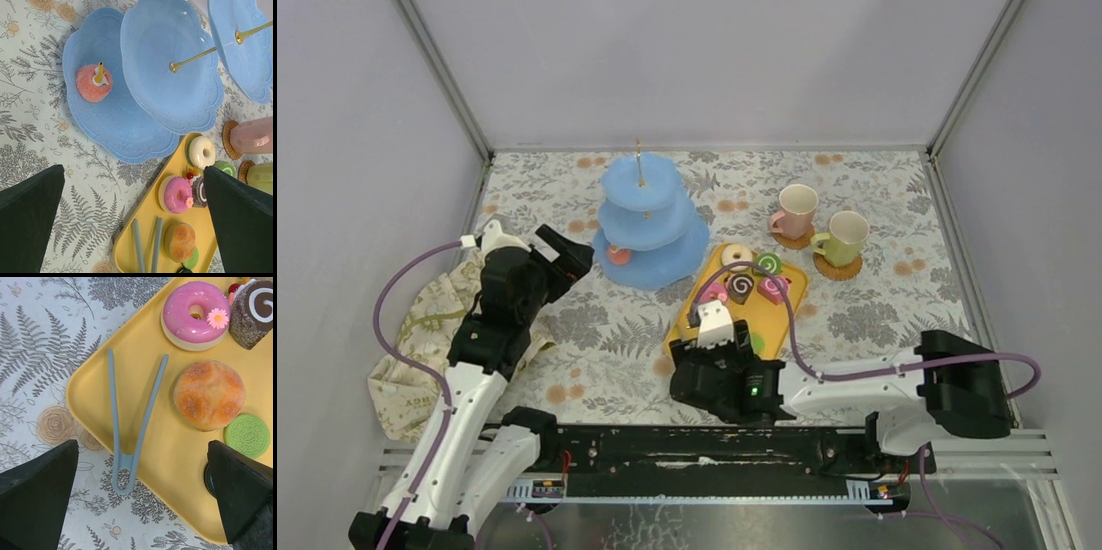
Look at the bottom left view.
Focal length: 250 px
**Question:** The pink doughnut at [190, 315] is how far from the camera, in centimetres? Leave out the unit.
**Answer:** 23

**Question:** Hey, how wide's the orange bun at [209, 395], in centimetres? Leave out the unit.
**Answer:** 6

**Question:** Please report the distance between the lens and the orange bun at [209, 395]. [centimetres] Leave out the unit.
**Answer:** 21

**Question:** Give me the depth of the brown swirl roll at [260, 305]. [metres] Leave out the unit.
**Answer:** 0.23

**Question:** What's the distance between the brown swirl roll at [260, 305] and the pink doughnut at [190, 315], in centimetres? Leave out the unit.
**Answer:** 7

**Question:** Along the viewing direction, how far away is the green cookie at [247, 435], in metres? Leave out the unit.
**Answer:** 0.24

